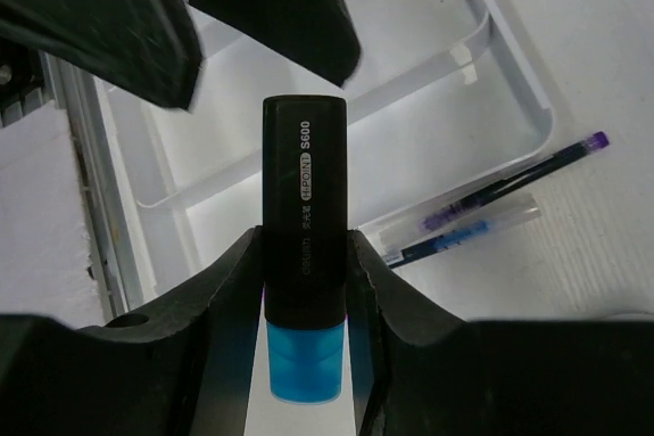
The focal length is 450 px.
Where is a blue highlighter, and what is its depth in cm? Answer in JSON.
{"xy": [304, 126], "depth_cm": 13.1}
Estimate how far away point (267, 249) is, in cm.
13.9
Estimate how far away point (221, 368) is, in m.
0.074
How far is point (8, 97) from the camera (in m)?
0.432
